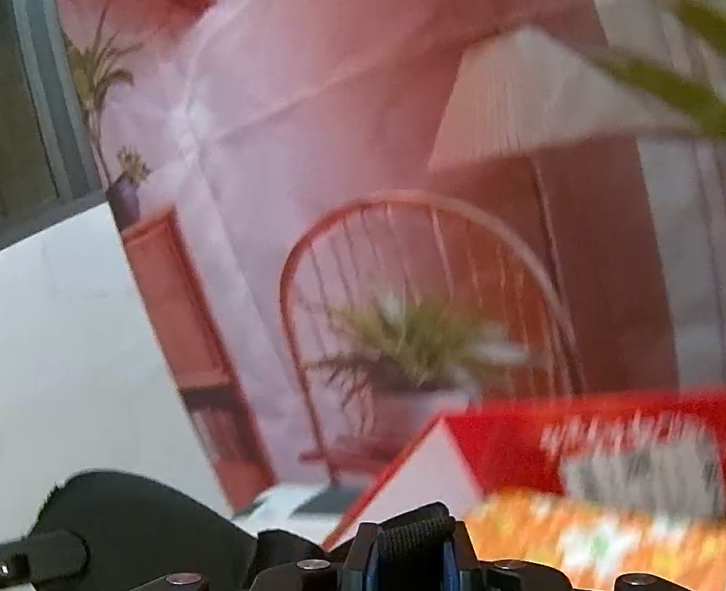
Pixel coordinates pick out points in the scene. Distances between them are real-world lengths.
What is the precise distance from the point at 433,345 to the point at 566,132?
0.309 meters

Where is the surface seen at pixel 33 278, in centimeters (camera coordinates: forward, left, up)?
(115.0, 71.3, 6.3)

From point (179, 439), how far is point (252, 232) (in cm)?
60.9

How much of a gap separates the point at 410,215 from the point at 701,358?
362 millimetres

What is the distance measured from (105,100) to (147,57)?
14.7 centimetres

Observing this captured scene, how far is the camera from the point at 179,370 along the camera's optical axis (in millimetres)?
1060

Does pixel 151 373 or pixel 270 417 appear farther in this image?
pixel 151 373

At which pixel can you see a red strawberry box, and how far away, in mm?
(669, 446), 409 mm

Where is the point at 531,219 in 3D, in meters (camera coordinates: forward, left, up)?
(0.608, -0.175, 0.084)

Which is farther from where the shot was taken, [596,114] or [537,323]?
[537,323]

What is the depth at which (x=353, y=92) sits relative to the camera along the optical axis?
681 millimetres

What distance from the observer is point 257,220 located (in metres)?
0.832

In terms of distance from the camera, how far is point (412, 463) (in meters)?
0.461

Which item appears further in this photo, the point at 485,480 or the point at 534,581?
the point at 485,480

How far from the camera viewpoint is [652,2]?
0.464m

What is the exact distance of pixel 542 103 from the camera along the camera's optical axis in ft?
1.842

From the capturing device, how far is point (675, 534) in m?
0.334

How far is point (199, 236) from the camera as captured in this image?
0.914 metres
